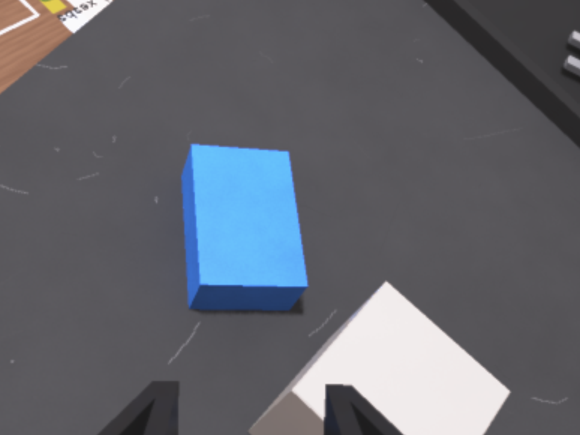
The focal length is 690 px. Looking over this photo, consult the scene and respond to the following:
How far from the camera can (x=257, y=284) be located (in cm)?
24.4

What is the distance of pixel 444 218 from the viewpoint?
0.315 metres

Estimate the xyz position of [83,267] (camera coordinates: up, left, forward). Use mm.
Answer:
(-18, 76, 250)

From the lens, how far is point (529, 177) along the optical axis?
0.344 m

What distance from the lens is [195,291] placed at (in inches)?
9.61

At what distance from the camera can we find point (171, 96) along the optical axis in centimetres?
30.2

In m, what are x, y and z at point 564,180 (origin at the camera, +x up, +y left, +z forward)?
(0.018, -0.134, 0.350)

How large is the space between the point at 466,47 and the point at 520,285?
14.1 cm

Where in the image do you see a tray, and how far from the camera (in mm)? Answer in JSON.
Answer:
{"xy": [541, 24], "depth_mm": 405}

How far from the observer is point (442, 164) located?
33.1cm

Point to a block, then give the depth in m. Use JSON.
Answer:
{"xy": [394, 381], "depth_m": 0.209}

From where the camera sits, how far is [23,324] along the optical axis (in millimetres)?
233

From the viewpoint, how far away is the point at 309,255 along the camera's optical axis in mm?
283
